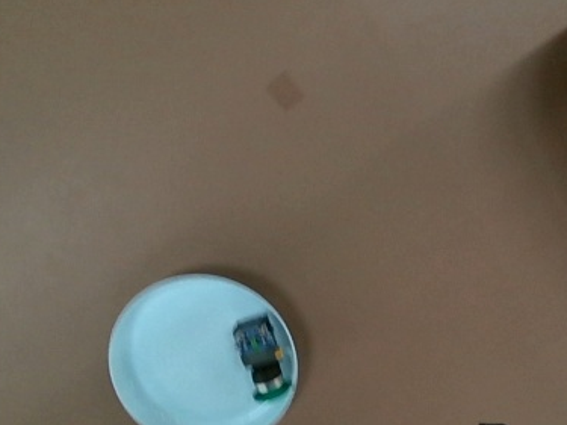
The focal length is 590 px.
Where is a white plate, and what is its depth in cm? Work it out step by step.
Location: (180, 378)
Endpoints: (109, 362), (297, 362)
Size in pixels = 297 - 109 = 188 px
Physical size ≈ 18.6 cm
Depth = focal length × physical size / size in pixels = 590 × 18.6 / 188 = 58.4 cm
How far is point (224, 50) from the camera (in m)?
0.530
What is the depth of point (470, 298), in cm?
58.0
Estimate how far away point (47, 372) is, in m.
0.597
